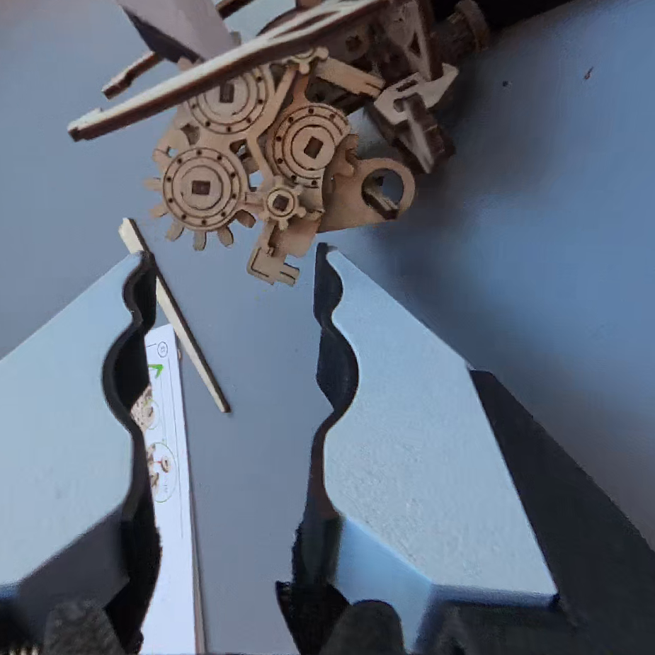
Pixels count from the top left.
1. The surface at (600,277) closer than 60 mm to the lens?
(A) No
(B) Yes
(A)
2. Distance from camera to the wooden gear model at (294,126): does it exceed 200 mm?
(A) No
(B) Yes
(A)
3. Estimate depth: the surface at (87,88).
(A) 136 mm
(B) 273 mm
(B)
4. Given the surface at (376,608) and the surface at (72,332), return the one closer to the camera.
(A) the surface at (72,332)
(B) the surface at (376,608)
(B)
